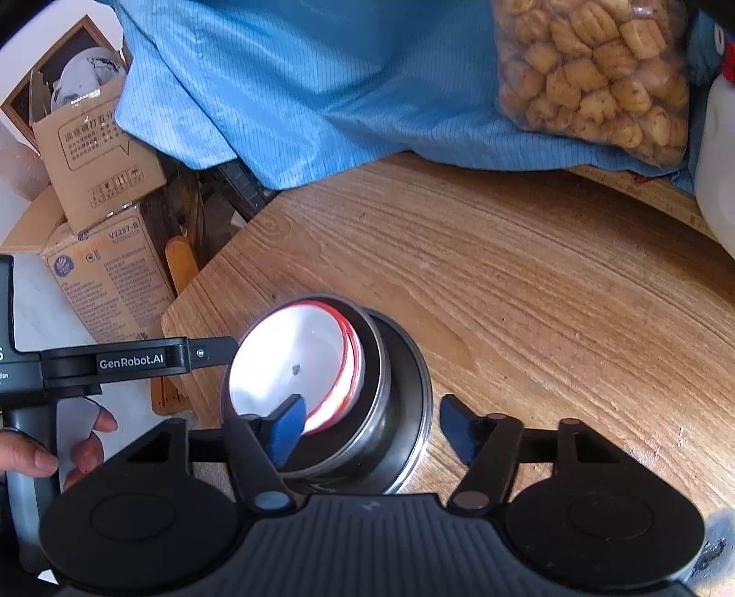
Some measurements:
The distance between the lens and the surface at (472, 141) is 26 centimetres.
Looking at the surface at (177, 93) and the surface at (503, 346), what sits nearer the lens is the surface at (503, 346).
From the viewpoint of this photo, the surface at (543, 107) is 19 centimetres away.
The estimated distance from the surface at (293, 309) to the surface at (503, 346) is 15 centimetres.
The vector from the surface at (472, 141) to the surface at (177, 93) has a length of 35 centimetres.
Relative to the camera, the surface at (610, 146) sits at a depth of 18 centimetres.
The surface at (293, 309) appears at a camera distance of 22 centimetres.
